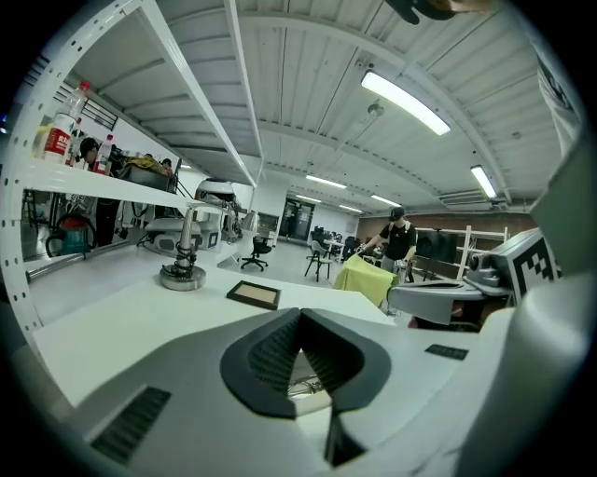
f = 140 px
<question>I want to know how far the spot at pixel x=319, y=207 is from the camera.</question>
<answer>Approx. 4.47 m.</answer>
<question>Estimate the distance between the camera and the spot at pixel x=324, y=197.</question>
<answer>Approx. 4.37 m.</answer>
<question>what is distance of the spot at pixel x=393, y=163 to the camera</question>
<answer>Approx. 2.57 m.</answer>
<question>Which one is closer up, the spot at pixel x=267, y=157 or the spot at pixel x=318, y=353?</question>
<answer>The spot at pixel x=318, y=353.</answer>
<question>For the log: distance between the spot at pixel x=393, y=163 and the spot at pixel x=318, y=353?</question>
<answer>Approx. 3.70 m.</answer>
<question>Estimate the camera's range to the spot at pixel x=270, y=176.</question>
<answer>Approx. 4.51 m.</answer>
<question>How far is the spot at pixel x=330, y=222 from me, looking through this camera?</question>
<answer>Approx. 4.52 m.</answer>
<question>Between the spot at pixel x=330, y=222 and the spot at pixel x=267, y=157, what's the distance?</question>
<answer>Approx. 2.81 m.</answer>
